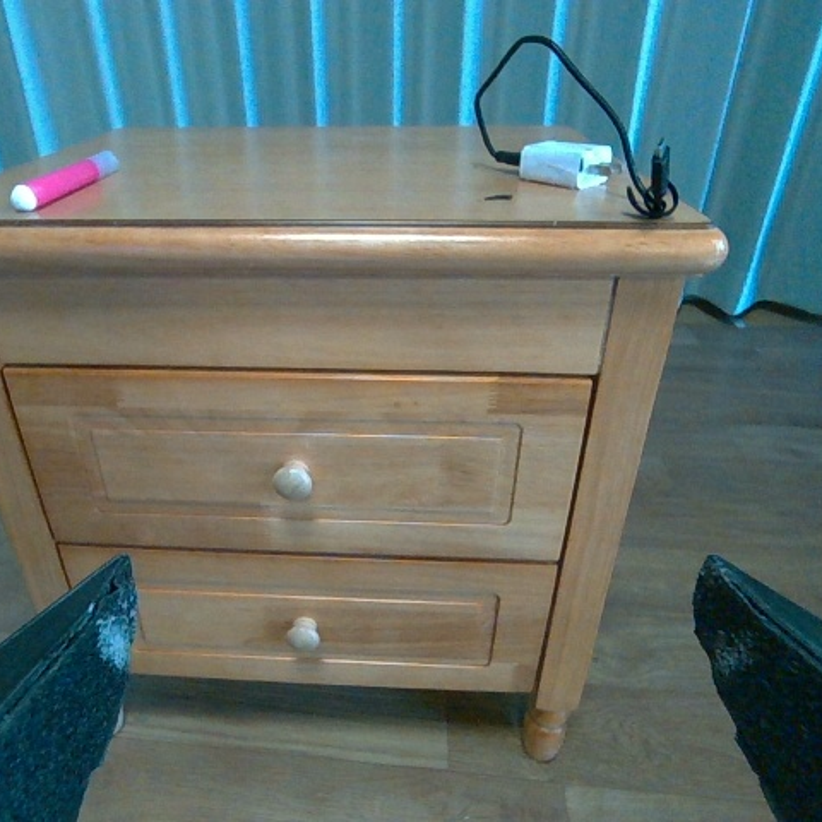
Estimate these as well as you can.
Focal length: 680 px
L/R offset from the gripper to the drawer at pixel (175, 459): 125 millimeters left
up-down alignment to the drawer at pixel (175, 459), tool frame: 184 millimeters down
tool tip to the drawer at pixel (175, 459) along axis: 308 millimeters
